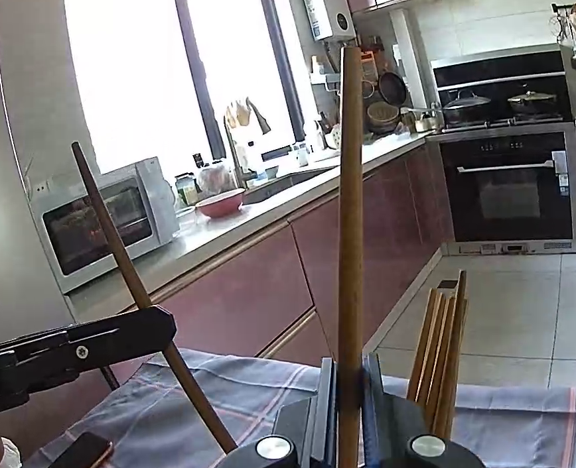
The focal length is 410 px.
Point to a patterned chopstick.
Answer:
(350, 242)

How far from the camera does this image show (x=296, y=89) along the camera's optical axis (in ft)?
8.222

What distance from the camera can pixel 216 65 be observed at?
206.3 cm

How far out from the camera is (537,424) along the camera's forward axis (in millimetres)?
290

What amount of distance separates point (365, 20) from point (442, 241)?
1.746m

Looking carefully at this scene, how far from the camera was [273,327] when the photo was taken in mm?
1225

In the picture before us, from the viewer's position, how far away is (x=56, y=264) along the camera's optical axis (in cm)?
91.4

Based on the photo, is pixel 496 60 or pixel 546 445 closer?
pixel 546 445

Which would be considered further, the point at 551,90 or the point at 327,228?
the point at 551,90

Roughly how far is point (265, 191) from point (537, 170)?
59.75 inches

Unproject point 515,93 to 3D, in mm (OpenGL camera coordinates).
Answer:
(1378, 918, -2149)

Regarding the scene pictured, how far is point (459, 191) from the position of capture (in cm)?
231.3

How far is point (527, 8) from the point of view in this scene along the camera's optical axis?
2.075 metres

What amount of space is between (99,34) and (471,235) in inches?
92.28

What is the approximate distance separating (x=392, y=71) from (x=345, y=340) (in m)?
3.071

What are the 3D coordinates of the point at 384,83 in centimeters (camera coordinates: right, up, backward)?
(67.4, 111.7, -278.6)

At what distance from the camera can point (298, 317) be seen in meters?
1.328

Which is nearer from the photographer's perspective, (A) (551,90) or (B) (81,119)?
(B) (81,119)
